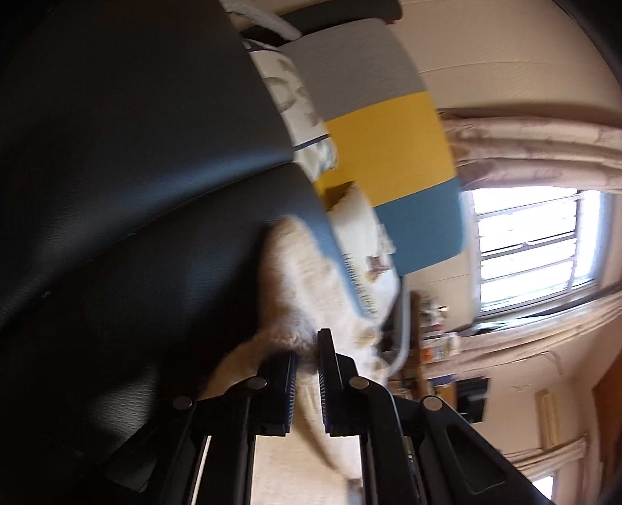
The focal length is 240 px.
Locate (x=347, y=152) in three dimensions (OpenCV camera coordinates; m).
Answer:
(0.137, -0.375, 0.838)

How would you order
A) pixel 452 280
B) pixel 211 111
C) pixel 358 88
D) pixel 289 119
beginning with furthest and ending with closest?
pixel 452 280, pixel 358 88, pixel 289 119, pixel 211 111

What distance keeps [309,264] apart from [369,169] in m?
0.78

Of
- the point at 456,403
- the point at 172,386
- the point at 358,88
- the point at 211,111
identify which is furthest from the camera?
the point at 456,403

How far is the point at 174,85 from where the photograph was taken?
0.13 m

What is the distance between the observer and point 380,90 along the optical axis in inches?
28.13

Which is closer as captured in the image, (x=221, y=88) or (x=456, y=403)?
(x=221, y=88)

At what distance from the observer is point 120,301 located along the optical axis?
0.276 feet

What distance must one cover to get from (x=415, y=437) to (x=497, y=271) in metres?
1.75

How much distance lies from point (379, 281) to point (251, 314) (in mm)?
754

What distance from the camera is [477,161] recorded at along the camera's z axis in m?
0.84

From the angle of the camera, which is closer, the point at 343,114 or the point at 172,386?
the point at 172,386

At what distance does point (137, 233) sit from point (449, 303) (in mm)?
1703

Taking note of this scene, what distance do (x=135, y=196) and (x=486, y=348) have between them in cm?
194.2

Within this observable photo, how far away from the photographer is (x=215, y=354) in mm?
119

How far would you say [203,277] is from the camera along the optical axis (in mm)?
133

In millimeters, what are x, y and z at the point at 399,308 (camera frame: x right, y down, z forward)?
(369, 229, 934)

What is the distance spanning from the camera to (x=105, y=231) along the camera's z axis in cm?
8.6

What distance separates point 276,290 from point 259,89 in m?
0.26

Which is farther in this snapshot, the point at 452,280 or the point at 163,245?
the point at 452,280

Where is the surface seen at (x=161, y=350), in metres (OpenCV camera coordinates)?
(-0.073, 0.046, 0.094)

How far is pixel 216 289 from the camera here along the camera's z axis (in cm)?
13.9

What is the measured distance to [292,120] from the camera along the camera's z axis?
555 mm
